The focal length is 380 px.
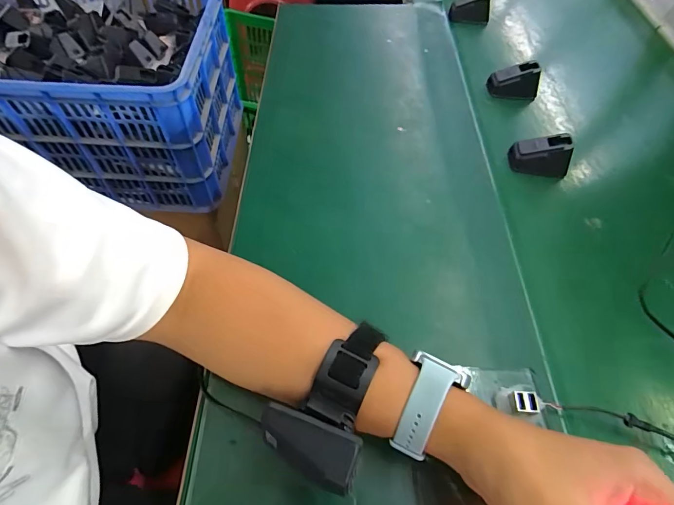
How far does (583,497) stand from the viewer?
18.8 centimetres

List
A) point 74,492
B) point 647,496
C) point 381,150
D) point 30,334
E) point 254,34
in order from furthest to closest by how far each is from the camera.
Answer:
1. point 254,34
2. point 381,150
3. point 74,492
4. point 30,334
5. point 647,496

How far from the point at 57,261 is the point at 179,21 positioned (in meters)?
0.77

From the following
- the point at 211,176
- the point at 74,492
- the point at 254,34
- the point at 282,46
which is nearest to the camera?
the point at 74,492

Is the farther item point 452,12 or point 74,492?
point 452,12

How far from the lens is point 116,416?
441 millimetres

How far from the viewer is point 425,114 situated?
50.7cm

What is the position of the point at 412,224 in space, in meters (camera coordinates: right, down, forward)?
(0.084, -0.031, 0.422)

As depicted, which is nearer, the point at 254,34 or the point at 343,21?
the point at 343,21

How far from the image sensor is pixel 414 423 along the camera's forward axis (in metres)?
0.24

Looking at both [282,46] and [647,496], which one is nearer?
[647,496]

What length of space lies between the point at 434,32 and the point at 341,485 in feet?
2.15

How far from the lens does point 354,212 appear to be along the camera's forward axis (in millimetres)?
436

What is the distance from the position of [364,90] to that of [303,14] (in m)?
0.25

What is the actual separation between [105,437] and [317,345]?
1.095 feet

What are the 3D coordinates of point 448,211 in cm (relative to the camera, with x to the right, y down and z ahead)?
(12.5, -4.5, 42.5)

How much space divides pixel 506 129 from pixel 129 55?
0.66 metres

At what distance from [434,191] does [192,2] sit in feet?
2.47

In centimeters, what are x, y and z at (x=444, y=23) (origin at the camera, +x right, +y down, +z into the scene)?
(18.1, -38.6, 64.1)

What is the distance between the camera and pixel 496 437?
0.22 metres

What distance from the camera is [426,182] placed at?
0.45 metres

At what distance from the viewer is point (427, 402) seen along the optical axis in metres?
0.24

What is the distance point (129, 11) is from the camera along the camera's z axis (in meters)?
0.77
